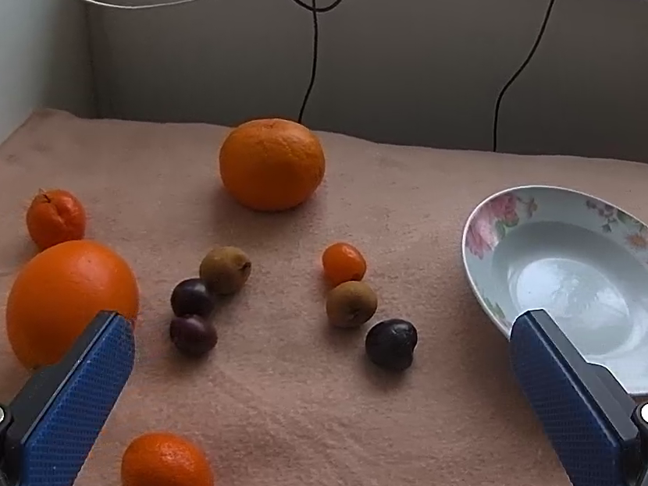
Operator: Set the gripper width for the large orange near x=272, y=165: how wide is it? Use m.
Robot: Approximately 0.070 metres.
